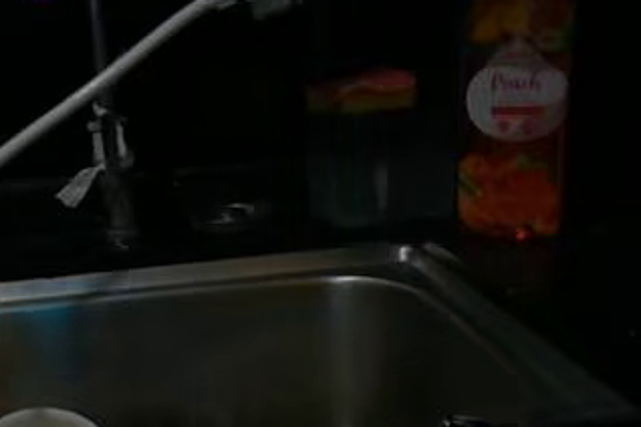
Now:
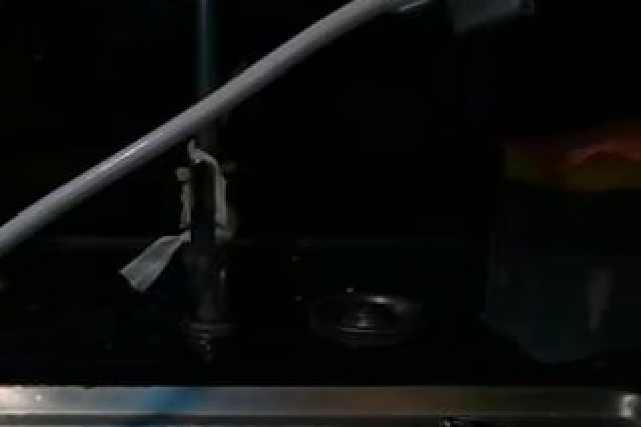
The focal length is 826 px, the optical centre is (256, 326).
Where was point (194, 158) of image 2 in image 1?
[99, 113]
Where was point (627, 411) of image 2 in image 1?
[403, 257]
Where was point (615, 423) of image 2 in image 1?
[397, 265]
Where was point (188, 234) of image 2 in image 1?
[102, 165]
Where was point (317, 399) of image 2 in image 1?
[201, 269]
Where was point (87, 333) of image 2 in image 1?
[35, 248]
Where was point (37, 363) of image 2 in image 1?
[3, 269]
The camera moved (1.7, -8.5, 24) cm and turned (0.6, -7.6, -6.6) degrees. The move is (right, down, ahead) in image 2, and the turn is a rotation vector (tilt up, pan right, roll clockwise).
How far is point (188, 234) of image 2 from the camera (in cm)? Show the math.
Same point in image 1: (102, 165)
Lens distortion: small
Without the rotation = (102, 165) rotated by (-0.6, 7.6, 6.6) degrees = (232, 166)
Disparity in y = 166 - 234 = -68 px
Pixels from centre = 166 - 326 = -160 px
Depth = (focal length × move down - pixels from centre × move ahead) / disparity = (826 × (-8.5) - (-160) × 24) / (-68) = (-7021 - (-3840)) / (-68) = -3181 / (-68) = 46.8 cm
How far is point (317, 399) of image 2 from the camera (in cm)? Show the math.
Same point in image 1: (201, 269)
Lens distortion: small
Without the rotation = (201, 269) rotated by (-0.6, 7.6, 6.6) degrees = (317, 278)
Disparity in y = 278 - 399 = -121 px
Pixels from centre = 278 - 326 = -48 px
Depth = (focal length × move down - pixels from centre × move ahead) / disparity = (826 × (-8.5) - (-48) × 24) / (-121) = (-7021 - (-1152)) / (-121) = -5869 / (-121) = 48.5 cm
